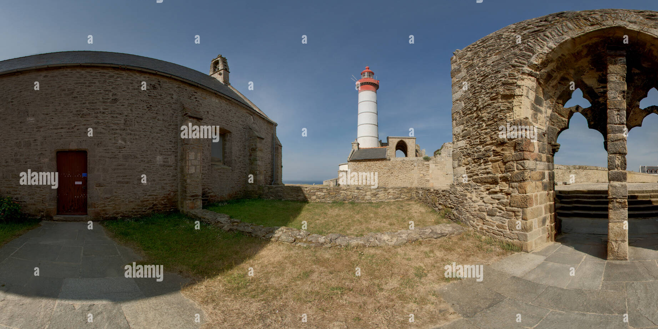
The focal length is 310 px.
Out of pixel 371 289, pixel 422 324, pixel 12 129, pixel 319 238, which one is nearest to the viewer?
pixel 422 324

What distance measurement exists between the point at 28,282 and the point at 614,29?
43.9ft

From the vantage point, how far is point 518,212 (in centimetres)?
689

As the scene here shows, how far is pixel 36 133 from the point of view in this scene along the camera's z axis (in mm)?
11475

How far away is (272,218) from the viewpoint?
10231 mm

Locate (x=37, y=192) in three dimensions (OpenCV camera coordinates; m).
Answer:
(-9.51, 1.02, 11.33)

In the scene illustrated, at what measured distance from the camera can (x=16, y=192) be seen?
37.6ft

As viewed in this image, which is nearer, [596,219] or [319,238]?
[319,238]

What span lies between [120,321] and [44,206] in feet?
28.8

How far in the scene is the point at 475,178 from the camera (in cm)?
798

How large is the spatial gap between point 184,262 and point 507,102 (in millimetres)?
8435

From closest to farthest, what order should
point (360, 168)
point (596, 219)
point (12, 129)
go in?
point (596, 219)
point (12, 129)
point (360, 168)

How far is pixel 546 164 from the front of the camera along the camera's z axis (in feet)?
25.0

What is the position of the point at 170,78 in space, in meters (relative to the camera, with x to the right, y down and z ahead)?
(-5.76, -3.12, 12.49)

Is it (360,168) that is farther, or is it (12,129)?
(360,168)

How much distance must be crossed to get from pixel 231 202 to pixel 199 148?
3.09 m

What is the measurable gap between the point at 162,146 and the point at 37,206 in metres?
4.19

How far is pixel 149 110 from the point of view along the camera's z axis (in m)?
12.0

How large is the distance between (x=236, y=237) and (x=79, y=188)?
6.56 meters

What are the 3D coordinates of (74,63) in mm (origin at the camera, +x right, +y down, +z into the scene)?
(-8083, -3175, 11193)

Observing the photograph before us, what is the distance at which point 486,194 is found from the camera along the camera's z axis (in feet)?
25.1

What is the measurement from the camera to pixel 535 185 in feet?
23.0

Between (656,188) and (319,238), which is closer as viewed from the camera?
(319,238)
